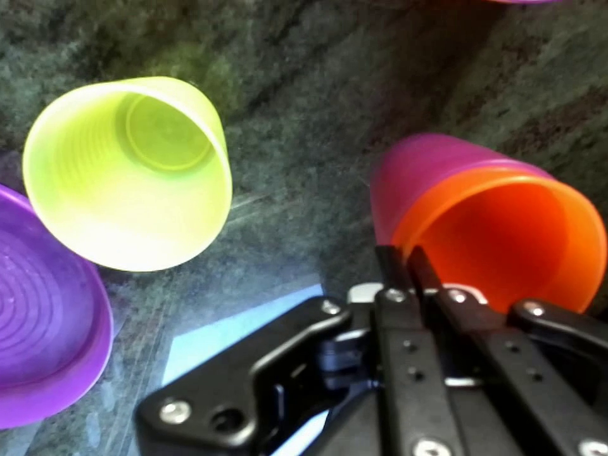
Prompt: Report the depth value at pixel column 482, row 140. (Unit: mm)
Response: Depth: 274 mm.

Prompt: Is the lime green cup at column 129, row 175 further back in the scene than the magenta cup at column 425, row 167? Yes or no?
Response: Yes

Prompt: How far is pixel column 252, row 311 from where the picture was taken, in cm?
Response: 31.5 cm from the camera.

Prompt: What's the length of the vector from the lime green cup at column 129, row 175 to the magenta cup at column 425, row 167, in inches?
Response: 6.1 in

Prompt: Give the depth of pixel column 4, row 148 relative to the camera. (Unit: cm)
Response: Roughly 25.3 cm from the viewpoint.

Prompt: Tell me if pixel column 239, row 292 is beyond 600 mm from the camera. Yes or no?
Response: No

